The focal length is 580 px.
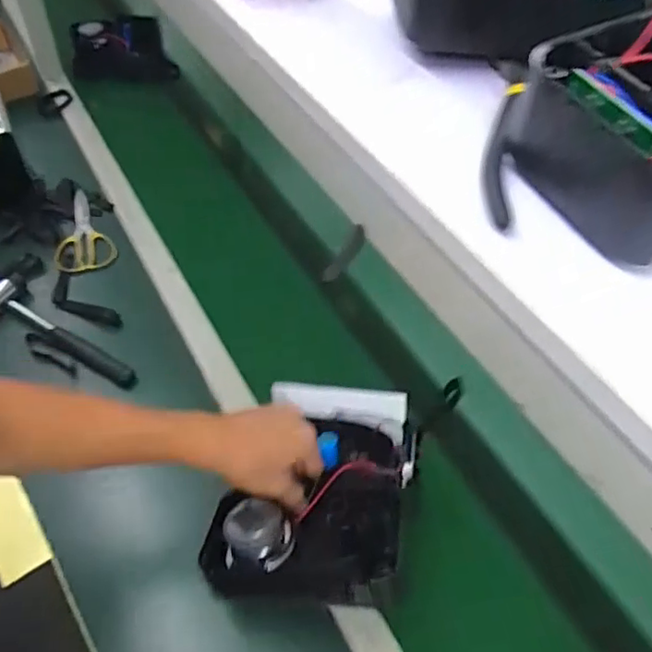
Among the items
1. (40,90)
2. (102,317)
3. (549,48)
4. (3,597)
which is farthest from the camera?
(40,90)

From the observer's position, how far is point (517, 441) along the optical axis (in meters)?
0.661

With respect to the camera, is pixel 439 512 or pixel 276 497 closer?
pixel 276 497

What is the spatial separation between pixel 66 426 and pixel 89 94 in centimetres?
94.1

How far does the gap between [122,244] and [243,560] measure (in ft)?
1.840

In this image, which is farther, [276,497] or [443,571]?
[443,571]

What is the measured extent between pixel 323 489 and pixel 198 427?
0.130m

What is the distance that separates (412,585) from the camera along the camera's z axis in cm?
66.7

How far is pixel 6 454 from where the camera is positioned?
438 mm

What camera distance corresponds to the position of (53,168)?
0.990 meters

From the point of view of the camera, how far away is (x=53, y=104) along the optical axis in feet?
3.520

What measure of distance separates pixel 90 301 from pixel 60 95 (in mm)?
538

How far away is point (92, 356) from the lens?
2.536ft

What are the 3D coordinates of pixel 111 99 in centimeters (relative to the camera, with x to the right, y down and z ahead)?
(-43.4, -45.7, 110.8)

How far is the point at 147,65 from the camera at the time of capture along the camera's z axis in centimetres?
115.0

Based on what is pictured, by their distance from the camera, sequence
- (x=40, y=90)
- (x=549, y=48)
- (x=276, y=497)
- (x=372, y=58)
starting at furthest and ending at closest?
(x=40, y=90) > (x=276, y=497) > (x=372, y=58) > (x=549, y=48)

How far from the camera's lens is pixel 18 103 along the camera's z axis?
109.7cm

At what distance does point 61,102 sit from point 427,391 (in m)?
0.878

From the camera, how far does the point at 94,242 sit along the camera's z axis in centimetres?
87.9

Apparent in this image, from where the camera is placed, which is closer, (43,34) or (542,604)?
(542,604)

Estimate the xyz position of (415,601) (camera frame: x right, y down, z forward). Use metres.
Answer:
(0.092, 0.289, 0.664)

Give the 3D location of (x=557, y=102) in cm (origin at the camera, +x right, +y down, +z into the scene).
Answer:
(9.6, -9.3, 24.4)
